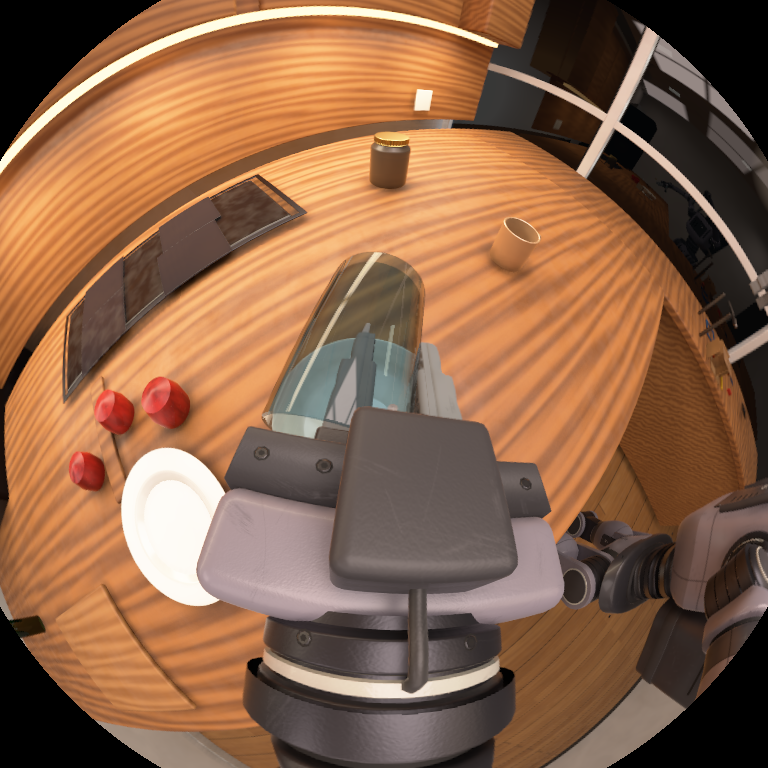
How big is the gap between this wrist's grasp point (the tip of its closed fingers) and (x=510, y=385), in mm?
330

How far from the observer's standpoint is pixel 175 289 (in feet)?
1.379

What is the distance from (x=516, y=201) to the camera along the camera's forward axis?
2.107ft

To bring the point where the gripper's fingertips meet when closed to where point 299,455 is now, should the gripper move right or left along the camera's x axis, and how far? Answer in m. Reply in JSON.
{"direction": "left", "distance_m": 0.028}

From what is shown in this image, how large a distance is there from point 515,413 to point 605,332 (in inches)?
14.82

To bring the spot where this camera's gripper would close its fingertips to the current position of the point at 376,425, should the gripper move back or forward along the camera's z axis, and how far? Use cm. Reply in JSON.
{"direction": "back", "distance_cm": 10.5}

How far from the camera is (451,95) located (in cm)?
75.6

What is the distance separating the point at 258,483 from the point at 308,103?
118.0cm

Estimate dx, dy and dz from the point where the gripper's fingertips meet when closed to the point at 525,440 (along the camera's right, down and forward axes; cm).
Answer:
(22.2, 10.7, 22.6)

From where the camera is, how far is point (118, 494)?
0.279 meters

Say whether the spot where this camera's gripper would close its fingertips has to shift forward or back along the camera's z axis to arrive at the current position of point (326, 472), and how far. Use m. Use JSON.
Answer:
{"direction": "back", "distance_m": 0.092}

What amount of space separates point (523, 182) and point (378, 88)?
0.717 metres

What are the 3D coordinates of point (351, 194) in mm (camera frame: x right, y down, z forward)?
(-84, -493, 572)

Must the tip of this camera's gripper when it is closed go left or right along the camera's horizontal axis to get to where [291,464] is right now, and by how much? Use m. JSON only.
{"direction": "left", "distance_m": 0.030}

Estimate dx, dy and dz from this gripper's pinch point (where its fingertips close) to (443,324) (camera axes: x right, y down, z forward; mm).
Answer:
(97, -86, 287)

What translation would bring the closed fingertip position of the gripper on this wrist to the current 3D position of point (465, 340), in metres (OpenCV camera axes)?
(0.133, -0.058, 0.279)

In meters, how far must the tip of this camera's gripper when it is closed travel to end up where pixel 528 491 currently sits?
0.108

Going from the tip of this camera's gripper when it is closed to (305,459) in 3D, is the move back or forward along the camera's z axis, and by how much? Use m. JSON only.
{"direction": "back", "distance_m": 0.090}

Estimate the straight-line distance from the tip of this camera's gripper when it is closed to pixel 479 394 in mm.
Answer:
289

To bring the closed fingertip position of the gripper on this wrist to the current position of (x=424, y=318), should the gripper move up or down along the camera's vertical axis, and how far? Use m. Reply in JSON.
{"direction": "up", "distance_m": 0.096}
